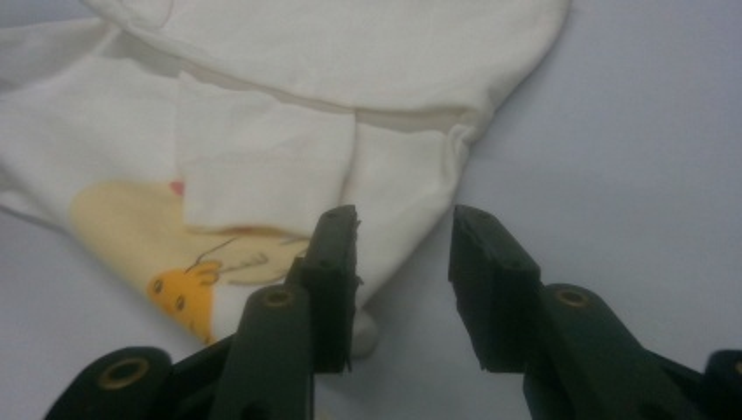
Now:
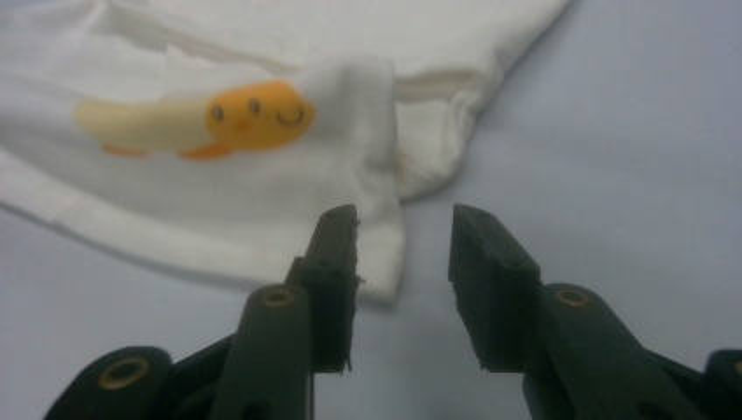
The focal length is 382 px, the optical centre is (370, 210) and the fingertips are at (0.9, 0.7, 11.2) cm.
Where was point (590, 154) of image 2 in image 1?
[574, 181]
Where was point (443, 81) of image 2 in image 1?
[441, 114]
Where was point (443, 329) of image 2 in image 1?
[442, 329]
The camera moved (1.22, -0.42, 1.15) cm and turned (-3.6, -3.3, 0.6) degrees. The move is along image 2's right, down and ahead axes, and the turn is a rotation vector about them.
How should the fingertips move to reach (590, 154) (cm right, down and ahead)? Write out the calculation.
In image 1: (574, 181)
Lens distortion: small
With the camera's turn undone = (574, 181) rotated by (3.6, 3.3, -0.6) degrees = (604, 153)
Parallax in x = 604 - 590 = 14 px
Pixels from centre = 604 - 370 = 234 px
Depth = (focal length · move right - pixels from centre · move ahead) / parallax = (382 · 1.22 - 234 · 1.15) / 14 = (466.04 - 269.1) / 14 = 196.94 / 14 = 14.1 cm
Right of the camera = (x - centre x) · depth / focal length = (590 - 370) · 14.1 / 382 = 8.1 cm
Down from the camera = (y - centre y) · depth / focal length = (154 - 210) · 14.1 / 382 = -2.1 cm
From the fingertips = (right, down, depth) - fingertips = (8.1, -2.1, 14.1) - (0.9, 0.7, 11.2) = (7.2, -2.8, 2.9) cm
Between the fingers? no
